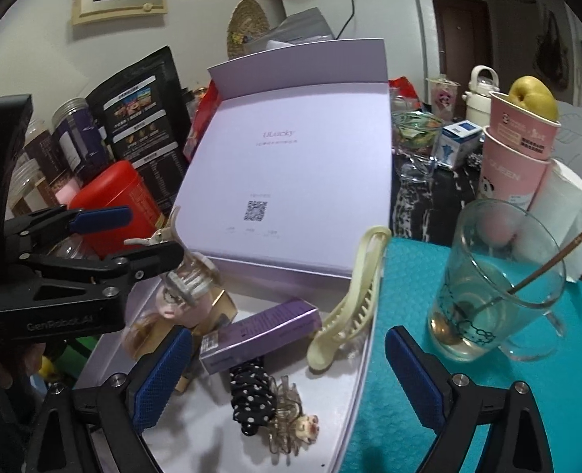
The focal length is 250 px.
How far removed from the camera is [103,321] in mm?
78

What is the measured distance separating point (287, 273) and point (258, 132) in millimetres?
157

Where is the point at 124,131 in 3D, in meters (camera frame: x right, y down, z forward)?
(-0.224, -0.147, 0.258)

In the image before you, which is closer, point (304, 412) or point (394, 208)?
point (304, 412)

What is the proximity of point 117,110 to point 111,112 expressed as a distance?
1.0cm

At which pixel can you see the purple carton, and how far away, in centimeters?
(262,334), 15.4 centimeters

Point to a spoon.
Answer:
(541,268)

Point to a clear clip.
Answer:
[294, 427]

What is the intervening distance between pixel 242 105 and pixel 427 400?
1.097 feet

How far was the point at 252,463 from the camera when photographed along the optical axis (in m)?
0.122

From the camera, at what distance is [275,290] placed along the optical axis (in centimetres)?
21.0

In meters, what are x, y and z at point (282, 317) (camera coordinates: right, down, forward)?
(-0.006, 0.057, 0.168)

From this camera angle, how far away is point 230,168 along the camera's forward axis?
9.56 inches

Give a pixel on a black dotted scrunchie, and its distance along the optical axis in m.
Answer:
(252, 399), 0.115 m

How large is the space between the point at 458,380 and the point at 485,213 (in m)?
0.118

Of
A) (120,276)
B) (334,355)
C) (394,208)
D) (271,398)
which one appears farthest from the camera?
(394,208)

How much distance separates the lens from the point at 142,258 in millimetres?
119

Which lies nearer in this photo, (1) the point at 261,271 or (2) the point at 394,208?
(1) the point at 261,271

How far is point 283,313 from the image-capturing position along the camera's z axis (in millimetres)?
174

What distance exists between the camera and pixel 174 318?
0.564 ft

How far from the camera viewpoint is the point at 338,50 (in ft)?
0.699
